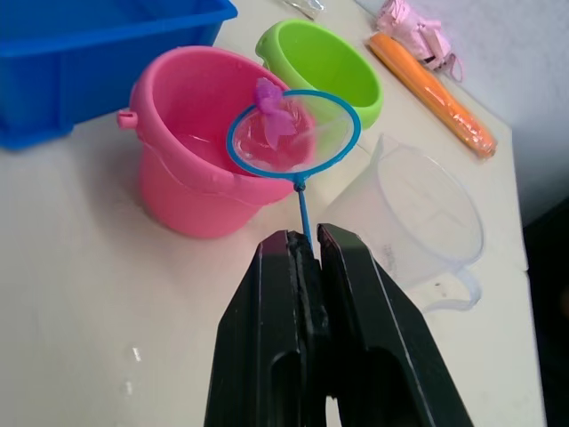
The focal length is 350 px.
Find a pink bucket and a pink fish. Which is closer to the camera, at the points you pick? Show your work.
Pink bucket: pixel (192, 133), depth ≈ 27.4 cm
Pink fish: pixel (273, 115), depth ≈ 20.6 cm
Comparison: 20.6 < 27.4
Answer: pink fish
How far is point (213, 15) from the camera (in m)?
0.26
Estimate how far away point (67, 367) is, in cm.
17.9
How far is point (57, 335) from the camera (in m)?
0.18
